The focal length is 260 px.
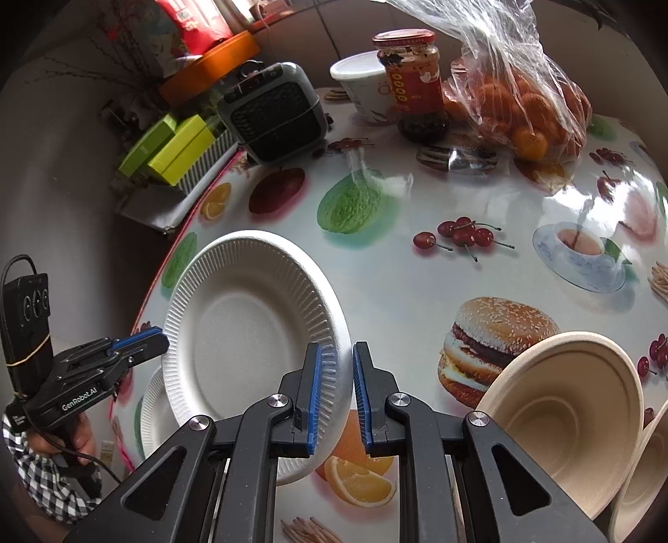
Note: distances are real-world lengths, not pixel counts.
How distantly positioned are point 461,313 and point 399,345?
0.170ft

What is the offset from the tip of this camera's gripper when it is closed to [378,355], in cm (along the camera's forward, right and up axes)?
(5.2, 3.2, -1.5)

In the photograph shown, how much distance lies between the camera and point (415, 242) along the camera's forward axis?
209 millimetres

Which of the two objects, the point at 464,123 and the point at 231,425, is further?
the point at 464,123

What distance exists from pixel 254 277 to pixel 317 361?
3.26 inches

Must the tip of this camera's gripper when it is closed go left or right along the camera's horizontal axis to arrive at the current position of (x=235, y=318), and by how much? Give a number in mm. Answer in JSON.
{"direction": "left", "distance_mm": 69}

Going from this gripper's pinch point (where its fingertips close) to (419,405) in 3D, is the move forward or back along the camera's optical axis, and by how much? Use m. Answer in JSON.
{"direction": "back", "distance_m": 0.055}

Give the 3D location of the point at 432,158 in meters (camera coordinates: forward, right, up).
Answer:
(0.243, 0.109, 0.138)

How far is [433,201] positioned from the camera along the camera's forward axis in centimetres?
22.0

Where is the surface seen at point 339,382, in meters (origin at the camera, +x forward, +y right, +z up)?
(0.117, 0.003, -0.047)

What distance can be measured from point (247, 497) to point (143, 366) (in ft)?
1.168

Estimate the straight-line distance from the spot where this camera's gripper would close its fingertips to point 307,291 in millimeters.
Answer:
37

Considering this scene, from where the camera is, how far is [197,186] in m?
0.446

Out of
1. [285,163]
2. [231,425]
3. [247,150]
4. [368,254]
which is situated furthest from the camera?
[285,163]

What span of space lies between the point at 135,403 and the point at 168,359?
0.678 ft

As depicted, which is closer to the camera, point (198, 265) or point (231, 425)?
point (231, 425)

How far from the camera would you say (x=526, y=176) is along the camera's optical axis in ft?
0.629

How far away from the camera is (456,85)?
8.68 inches

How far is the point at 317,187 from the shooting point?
0.283 m

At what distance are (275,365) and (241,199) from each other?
0.880ft

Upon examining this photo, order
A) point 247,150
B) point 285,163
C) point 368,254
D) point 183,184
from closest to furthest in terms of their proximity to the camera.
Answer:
point 368,254 < point 247,150 < point 285,163 < point 183,184

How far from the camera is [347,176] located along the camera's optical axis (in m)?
0.274

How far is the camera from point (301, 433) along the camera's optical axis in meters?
0.068

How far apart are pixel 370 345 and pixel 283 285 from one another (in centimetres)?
8.1

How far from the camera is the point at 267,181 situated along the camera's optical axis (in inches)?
12.97

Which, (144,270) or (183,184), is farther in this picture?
(144,270)

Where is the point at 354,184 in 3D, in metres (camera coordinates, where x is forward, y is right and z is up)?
(0.264, 0.023, 0.108)
